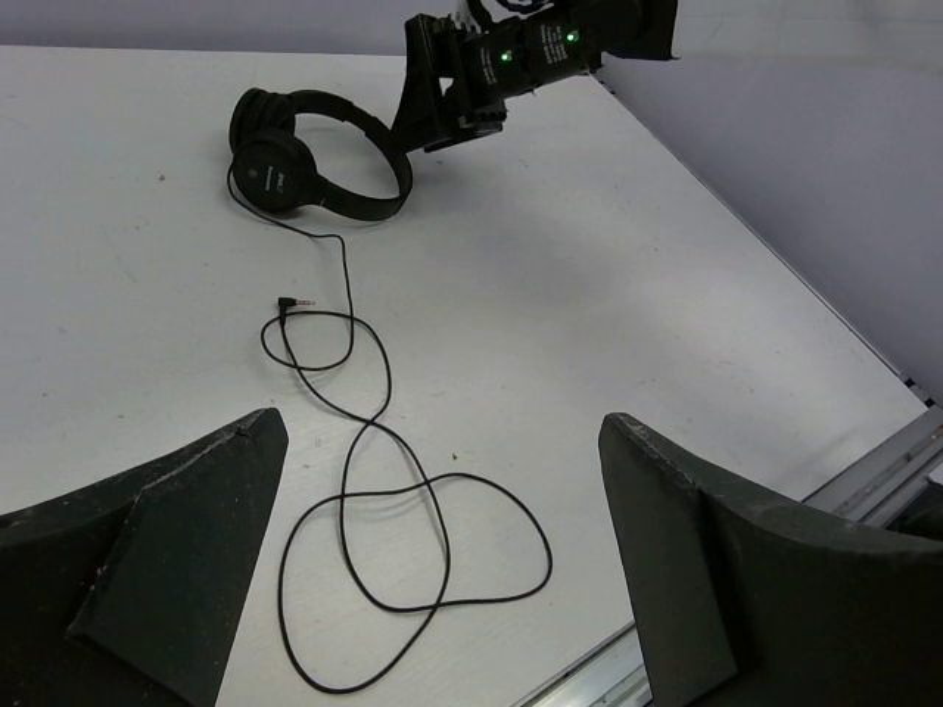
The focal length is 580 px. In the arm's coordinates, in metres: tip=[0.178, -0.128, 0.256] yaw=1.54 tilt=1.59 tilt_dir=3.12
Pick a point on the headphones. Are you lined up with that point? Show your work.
Headphones: at (273, 170)
Where the gripper would land if it went straight down: (317, 650)
Offset right in the image ~ -0.104 m
Offset up in the image ~ 0.346 m
Image right, in the arm's axes = (cos(yaw), sin(yaw)) = (cos(1.54), sin(1.54)) = (0.031, 1.000)
Image up, in the arm's axes = (-sin(yaw), cos(yaw)) = (-1.000, 0.031)
Move = offset right * image right + offset up * image up = -0.104 * (0.031, 1.000) + 0.346 * (-1.000, 0.031) = (-0.349, -0.093) m
Target = tip + move = (0.178, -0.128) + (-0.349, -0.093) = (-0.171, -0.221) m
Length of the move = sqrt((-0.349)**2 + (-0.093)**2) = 0.361 m
Lined up (within 0.02 m)? 0.361 >= 0.02, so no
